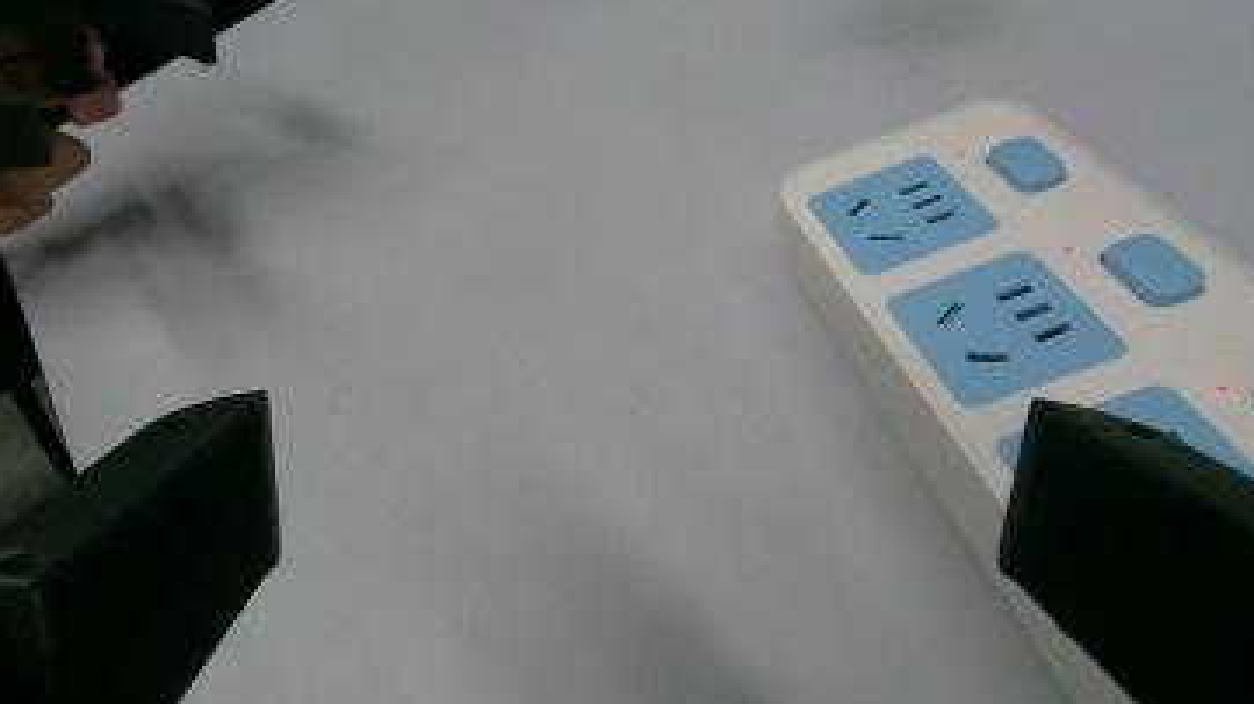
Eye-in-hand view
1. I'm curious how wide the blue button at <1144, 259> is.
0.017 m
